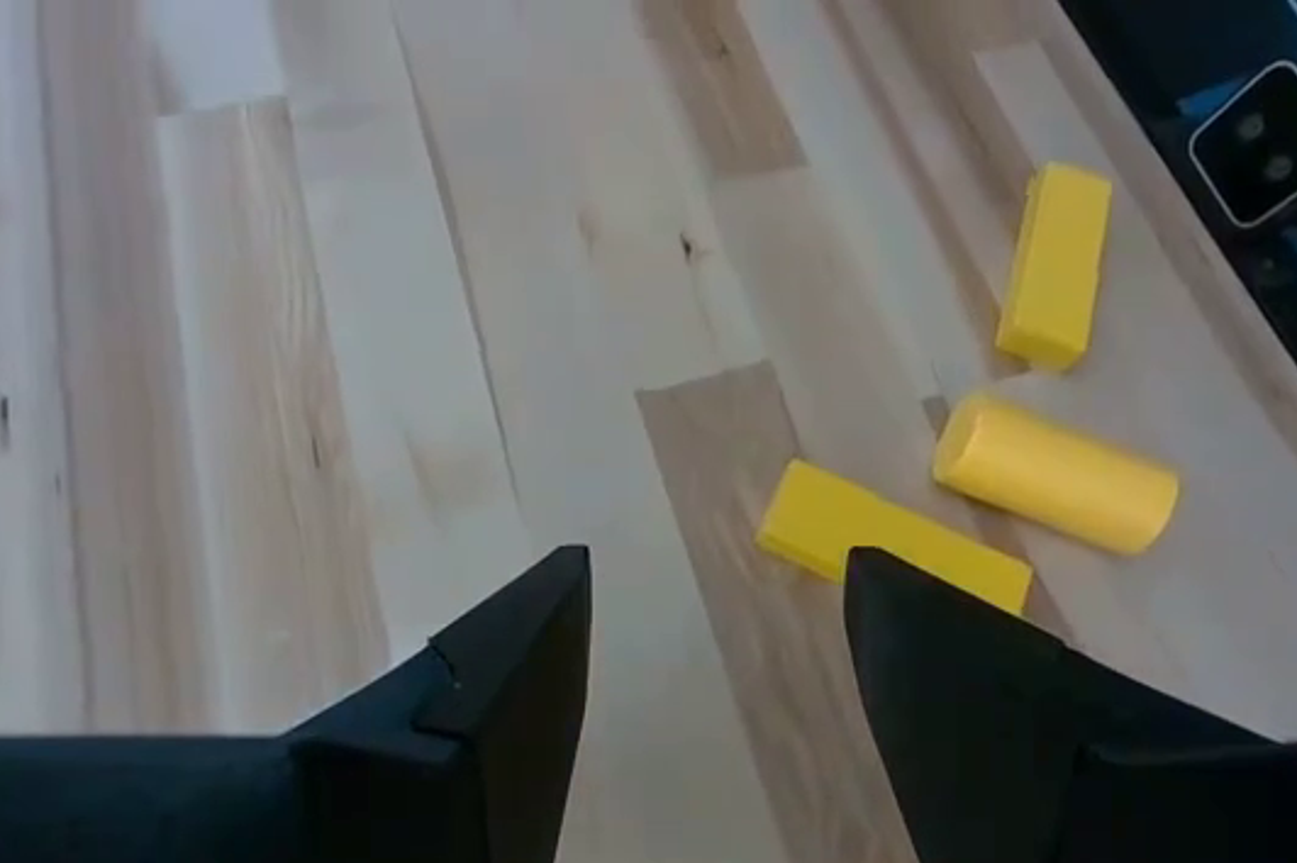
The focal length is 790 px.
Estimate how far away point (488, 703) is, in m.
0.063
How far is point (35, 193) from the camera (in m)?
0.256
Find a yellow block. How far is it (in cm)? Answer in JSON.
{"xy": [825, 520], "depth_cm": 22.4}
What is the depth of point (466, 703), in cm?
6.3
